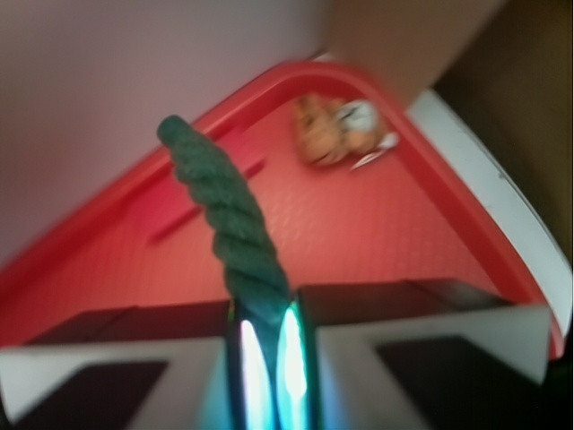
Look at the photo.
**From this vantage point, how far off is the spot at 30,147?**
About 5.5 in.

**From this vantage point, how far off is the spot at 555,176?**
About 7.2 in.

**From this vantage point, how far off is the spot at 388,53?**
About 6.7 in.

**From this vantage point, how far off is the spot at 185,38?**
About 5.8 in.

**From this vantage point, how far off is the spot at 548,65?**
About 5.8 in.

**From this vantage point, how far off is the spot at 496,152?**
About 8.0 in.

